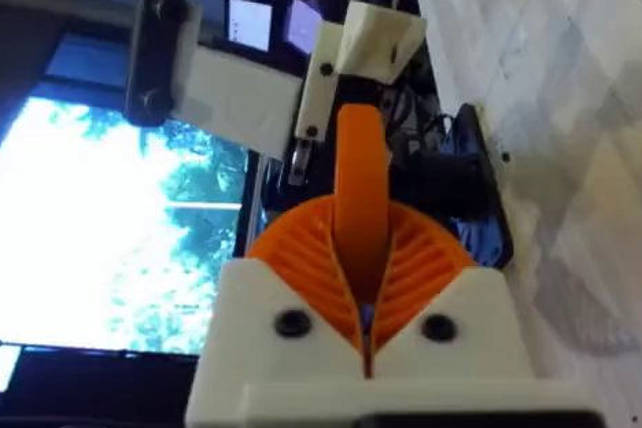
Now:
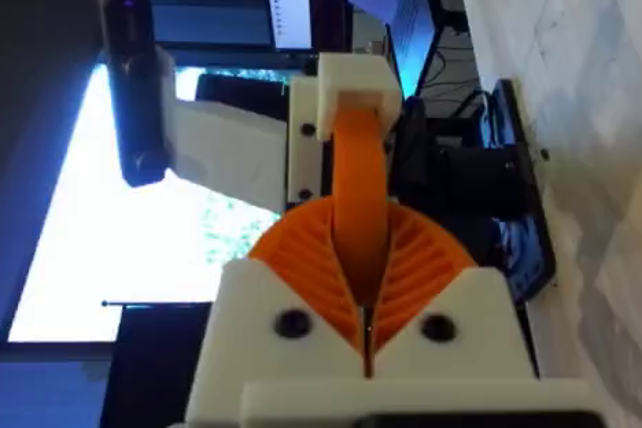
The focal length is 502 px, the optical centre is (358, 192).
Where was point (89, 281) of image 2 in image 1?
out of view
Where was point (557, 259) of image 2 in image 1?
[515, 242]
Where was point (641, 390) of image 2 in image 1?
[594, 331]
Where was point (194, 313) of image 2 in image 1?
[101, 360]
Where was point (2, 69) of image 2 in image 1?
out of view
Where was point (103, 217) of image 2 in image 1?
[12, 252]
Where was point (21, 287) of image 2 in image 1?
out of view
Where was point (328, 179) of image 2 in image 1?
[336, 121]
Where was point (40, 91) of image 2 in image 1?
out of view
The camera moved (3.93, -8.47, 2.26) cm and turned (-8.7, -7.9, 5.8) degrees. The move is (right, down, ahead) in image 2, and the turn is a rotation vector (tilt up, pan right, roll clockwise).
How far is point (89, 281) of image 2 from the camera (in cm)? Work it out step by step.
Match in image 1: out of view, so can't triangulate
Depth by eye ≈ 266.2 cm
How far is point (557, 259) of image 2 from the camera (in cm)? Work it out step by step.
Match in image 1: (515, 242)
Lens distortion: small
Without the rotation = (515, 242) rotated by (8.7, 7.9, -5.8) degrees = (595, 146)
Disparity in y = 146 − 259 = -113 px
Pixels from centre = 146 − 192 = -46 px
Depth = (focal length × move down − pixels from centre × move ahead) / disparity = (502 × (-8.47) − (-46) × 2.26) / (-113) = (-4251.94 − (-103.96)) / (-113) = -4147.98 / (-113) = 36.7 cm
